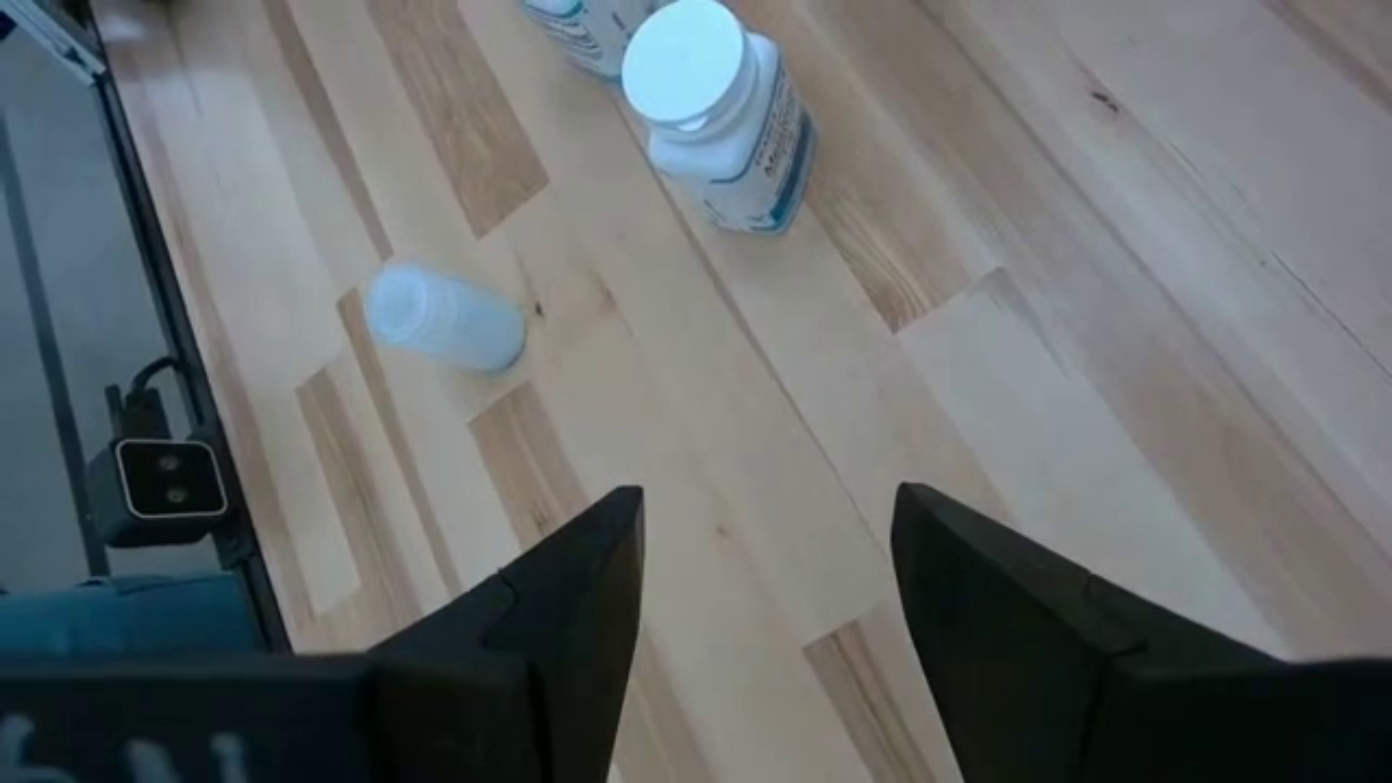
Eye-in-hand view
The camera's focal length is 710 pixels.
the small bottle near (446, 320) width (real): 0.034 m
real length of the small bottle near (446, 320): 0.066 m
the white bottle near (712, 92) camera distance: 0.204 m
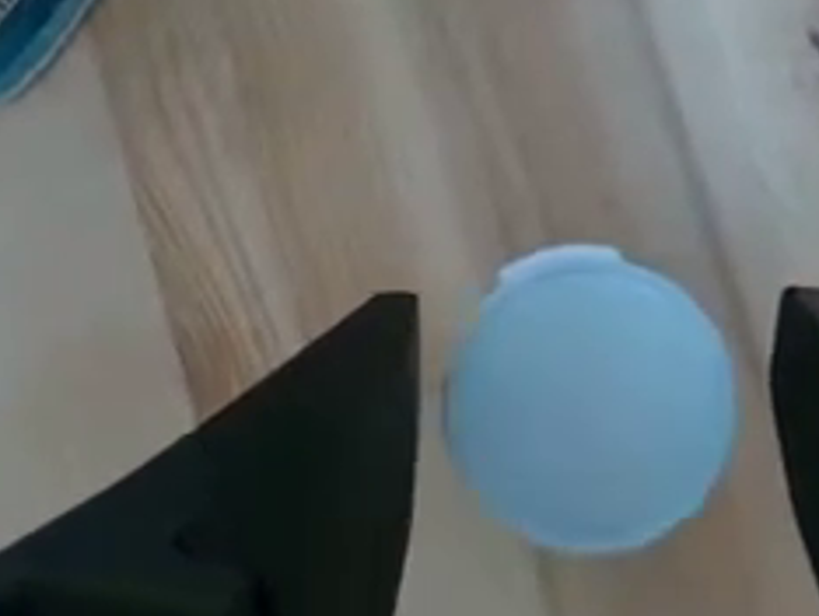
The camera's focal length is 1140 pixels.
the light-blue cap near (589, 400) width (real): 0.025 m
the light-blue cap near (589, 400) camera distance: 0.099 m
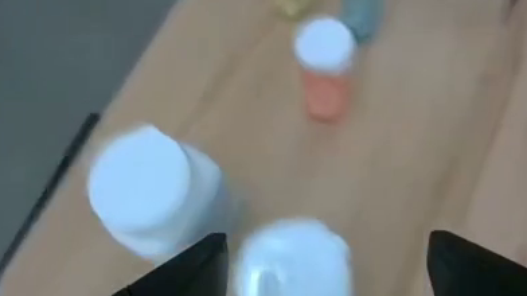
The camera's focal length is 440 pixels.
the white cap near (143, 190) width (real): 0.038 m
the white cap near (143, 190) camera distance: 0.155 m
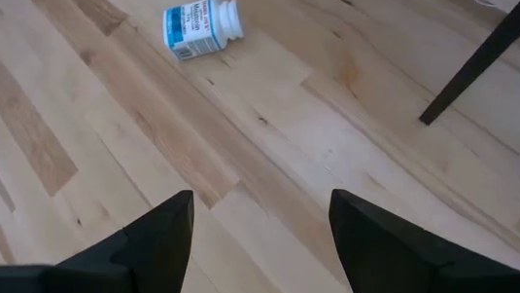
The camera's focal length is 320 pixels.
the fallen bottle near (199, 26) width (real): 0.054 m
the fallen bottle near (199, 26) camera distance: 0.330 m
